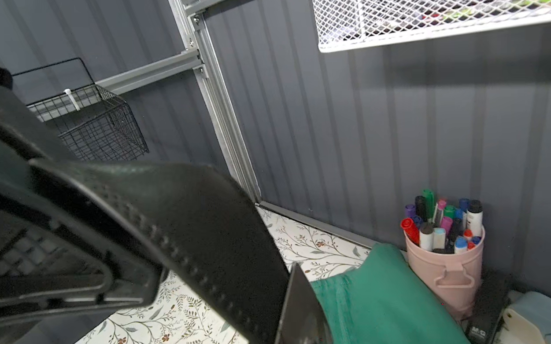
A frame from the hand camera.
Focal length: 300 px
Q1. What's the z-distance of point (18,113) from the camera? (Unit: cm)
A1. 10.0 centimeters

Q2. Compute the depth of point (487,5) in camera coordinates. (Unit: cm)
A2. 21.1 centimeters

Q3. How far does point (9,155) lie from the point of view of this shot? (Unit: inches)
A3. 3.3 inches

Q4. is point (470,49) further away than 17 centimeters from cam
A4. Yes

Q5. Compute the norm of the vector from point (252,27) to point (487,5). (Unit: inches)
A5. 17.1 inches

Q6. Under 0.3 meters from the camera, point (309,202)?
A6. No

